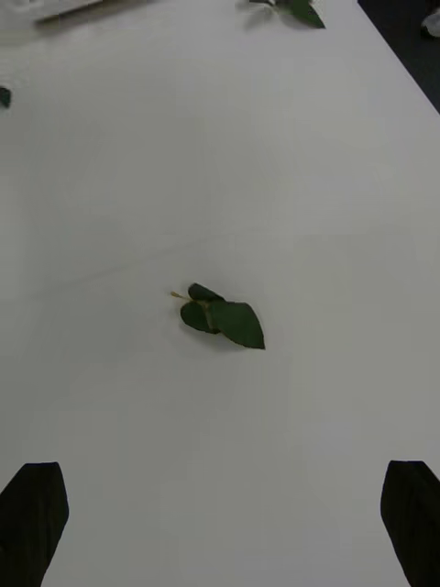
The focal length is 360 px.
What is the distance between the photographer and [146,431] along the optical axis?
37.1 cm

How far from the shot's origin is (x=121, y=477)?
0.36m

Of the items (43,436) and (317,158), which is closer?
(43,436)

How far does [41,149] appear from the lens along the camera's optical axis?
528 millimetres

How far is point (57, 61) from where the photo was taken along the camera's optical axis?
0.59 meters

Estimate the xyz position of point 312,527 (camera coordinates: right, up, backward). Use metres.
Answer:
(0.088, -0.212, -0.325)

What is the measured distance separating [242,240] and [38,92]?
43.4 centimetres

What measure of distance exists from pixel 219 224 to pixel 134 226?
11.0 cm

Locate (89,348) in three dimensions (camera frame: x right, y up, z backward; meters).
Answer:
(-0.144, -0.061, -0.410)

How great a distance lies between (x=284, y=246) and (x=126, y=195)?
220 millimetres

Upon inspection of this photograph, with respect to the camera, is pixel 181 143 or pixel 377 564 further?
pixel 181 143

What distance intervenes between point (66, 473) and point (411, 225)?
466 mm

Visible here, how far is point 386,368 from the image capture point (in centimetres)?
36.5

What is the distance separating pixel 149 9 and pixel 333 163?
17.55 inches

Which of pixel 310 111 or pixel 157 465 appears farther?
pixel 310 111

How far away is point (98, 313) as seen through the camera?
424mm

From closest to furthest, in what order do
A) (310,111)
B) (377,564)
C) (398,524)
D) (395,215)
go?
(398,524) < (377,564) < (395,215) < (310,111)

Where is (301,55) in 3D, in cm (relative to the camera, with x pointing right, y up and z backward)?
(12.8, 35.9, -53.4)

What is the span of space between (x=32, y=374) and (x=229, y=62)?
52.1 cm

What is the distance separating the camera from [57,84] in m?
0.57

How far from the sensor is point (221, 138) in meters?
0.49

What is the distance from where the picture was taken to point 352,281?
0.40 m

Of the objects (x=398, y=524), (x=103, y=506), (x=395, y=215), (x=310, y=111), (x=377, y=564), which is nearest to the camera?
(x=398, y=524)
